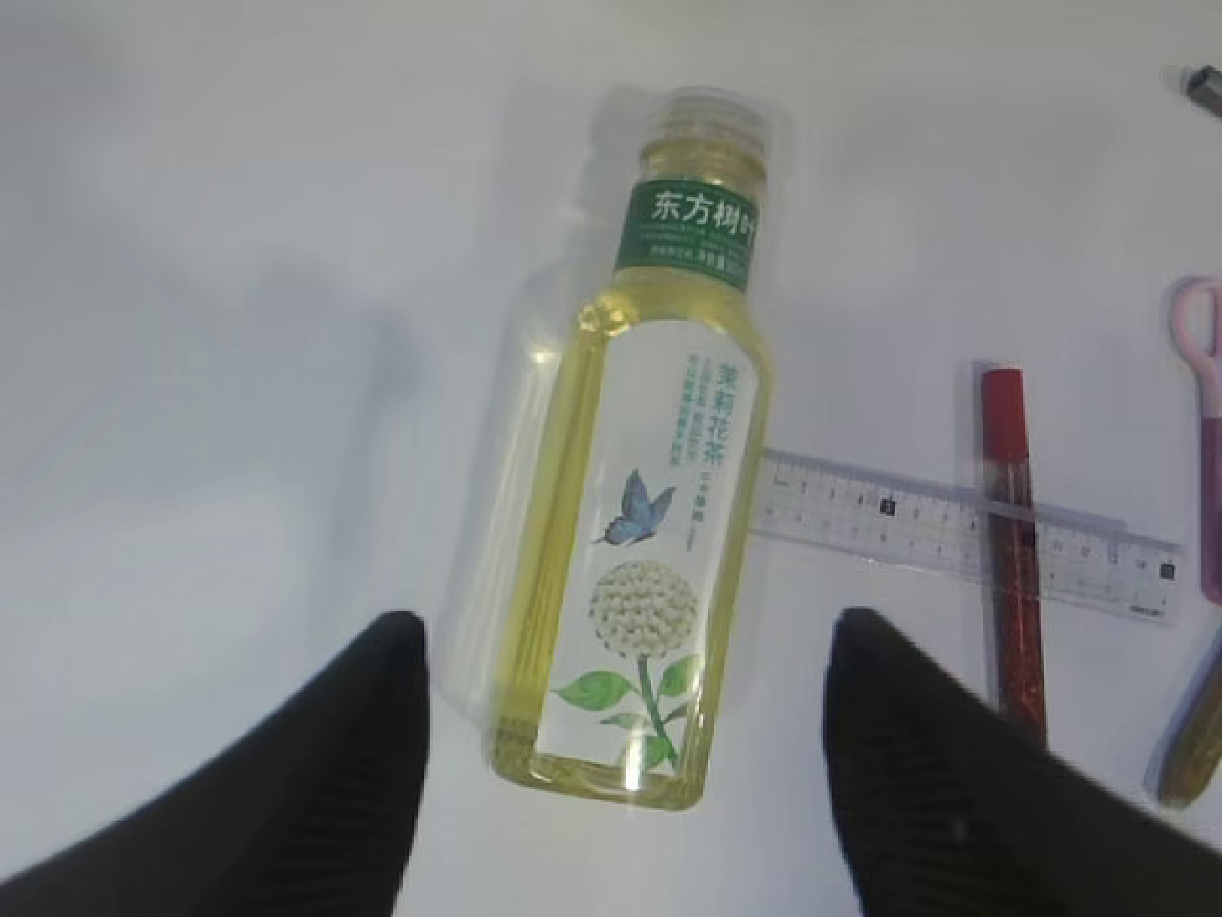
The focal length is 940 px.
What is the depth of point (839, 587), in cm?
32.5
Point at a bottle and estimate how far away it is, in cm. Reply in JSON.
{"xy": [617, 631], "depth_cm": 24.4}
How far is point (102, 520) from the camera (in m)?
0.278
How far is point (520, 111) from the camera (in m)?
0.320
